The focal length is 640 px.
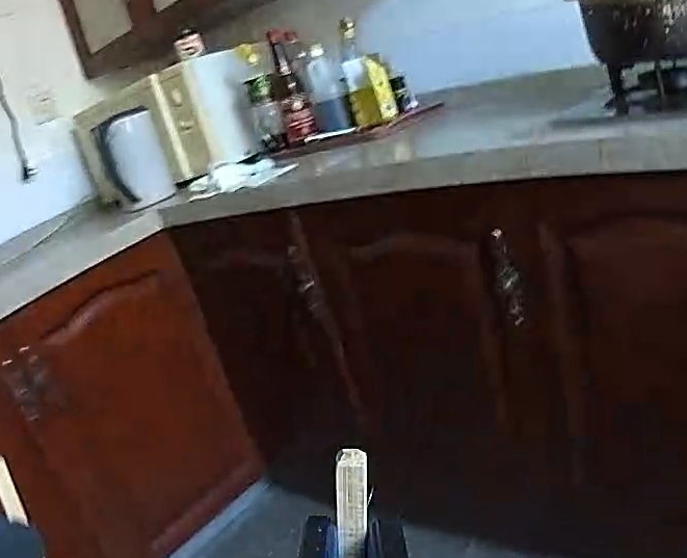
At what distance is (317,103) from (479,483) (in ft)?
2.803

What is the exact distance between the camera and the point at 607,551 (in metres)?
1.014

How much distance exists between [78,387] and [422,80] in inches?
40.51

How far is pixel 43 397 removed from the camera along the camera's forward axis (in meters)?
1.131

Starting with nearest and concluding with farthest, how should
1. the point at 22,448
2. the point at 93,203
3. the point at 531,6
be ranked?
the point at 22,448 < the point at 531,6 < the point at 93,203

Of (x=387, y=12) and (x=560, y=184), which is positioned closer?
(x=560, y=184)

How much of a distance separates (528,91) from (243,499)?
1158 mm

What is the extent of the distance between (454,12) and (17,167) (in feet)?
3.940

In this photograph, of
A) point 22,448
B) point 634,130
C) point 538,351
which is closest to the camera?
point 634,130

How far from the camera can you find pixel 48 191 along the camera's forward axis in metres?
1.672

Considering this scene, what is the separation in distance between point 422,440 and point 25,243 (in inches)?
42.70

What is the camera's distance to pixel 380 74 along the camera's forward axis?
1.279 m

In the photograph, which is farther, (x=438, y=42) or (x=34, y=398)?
(x=438, y=42)

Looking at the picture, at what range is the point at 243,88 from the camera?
1.485 m

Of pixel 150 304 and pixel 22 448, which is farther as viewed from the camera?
pixel 150 304

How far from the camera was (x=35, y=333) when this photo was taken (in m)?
1.126

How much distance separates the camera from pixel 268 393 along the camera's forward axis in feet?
4.580

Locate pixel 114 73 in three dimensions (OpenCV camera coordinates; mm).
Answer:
(-698, -657, 1837)

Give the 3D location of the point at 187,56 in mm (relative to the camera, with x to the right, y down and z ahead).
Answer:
(-367, -543, 1448)

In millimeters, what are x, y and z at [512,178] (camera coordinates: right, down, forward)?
(223, -137, 825)

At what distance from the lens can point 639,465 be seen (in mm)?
896

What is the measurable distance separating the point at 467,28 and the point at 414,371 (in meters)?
0.782

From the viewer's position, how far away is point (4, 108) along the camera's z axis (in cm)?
156.8
